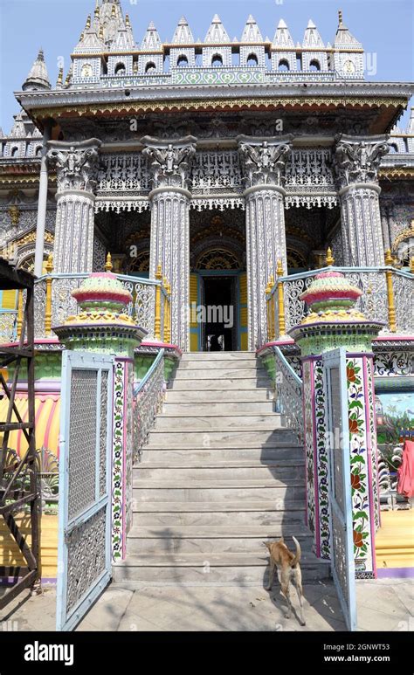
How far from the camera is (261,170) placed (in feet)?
34.3

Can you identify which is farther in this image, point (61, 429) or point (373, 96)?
point (373, 96)

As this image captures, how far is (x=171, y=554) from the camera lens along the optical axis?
4.39m

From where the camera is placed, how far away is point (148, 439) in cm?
595

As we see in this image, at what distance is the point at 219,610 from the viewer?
143 inches

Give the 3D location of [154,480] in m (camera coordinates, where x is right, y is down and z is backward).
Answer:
(-0.64, 1.72, -5.23)

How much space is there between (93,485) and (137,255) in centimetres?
1052

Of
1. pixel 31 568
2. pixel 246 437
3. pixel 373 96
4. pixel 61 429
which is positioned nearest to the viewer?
pixel 61 429

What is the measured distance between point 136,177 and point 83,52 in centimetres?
384

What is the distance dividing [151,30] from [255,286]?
791cm

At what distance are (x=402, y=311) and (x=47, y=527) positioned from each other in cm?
634

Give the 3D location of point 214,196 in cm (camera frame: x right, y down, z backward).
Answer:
(18, -349, -1079)

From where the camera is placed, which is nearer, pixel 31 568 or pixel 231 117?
pixel 31 568

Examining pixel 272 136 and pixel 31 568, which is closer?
pixel 31 568

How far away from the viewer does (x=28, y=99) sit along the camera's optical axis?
10.4m

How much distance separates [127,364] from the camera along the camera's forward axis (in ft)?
15.4

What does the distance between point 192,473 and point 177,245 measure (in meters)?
6.38

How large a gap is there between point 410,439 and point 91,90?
10044 mm

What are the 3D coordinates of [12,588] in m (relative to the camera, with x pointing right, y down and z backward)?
(-1.72, 2.22, -3.84)

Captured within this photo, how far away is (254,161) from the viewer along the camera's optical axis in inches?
413

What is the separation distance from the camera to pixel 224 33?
1155 cm

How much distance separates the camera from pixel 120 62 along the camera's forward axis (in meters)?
11.7

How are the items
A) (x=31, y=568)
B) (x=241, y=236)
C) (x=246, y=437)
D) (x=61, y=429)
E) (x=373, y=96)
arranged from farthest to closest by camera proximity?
(x=241, y=236), (x=373, y=96), (x=246, y=437), (x=31, y=568), (x=61, y=429)
